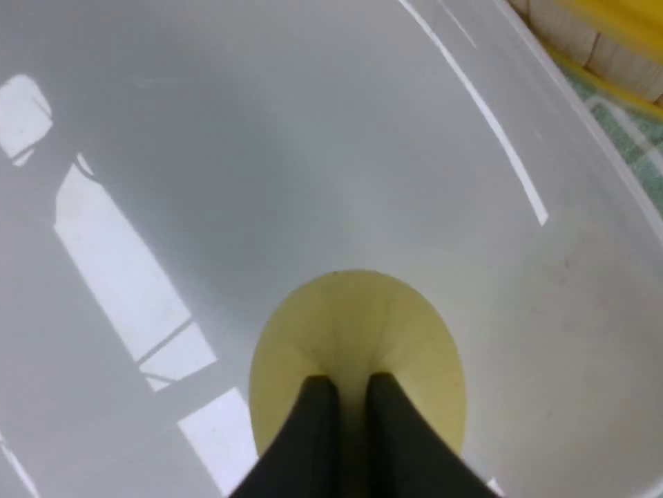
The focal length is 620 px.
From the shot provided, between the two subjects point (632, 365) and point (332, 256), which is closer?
point (632, 365)

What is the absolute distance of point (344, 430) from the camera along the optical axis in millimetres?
108

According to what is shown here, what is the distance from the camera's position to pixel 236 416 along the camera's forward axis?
0.693 ft

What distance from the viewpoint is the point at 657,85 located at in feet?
0.505

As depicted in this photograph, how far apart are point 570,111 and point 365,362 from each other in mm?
85

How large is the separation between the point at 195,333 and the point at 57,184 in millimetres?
80

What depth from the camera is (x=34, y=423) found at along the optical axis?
24.0 cm

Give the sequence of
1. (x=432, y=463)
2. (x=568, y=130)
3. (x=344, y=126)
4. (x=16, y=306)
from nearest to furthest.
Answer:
(x=432, y=463) → (x=568, y=130) → (x=344, y=126) → (x=16, y=306)

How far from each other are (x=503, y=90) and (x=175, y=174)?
4.46 inches

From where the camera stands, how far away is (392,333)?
0.141 metres

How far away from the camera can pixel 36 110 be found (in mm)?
239

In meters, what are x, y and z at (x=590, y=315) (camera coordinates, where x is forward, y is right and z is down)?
(0.171, 0.070, 0.018)

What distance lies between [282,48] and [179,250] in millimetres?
77

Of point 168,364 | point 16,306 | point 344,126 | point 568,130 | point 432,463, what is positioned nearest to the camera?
point 432,463

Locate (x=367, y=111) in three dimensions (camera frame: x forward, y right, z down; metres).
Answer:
(0.195, 0.011, -0.043)

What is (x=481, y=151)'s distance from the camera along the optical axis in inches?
7.16

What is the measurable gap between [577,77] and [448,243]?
0.057m

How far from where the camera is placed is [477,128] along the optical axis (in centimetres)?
18.2

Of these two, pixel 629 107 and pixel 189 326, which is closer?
pixel 629 107

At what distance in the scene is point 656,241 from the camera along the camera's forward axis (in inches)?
6.16

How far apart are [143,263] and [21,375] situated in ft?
0.234

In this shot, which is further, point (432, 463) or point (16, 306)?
point (16, 306)

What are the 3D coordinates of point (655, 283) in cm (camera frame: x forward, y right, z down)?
(16.1, 8.2, 0.9)
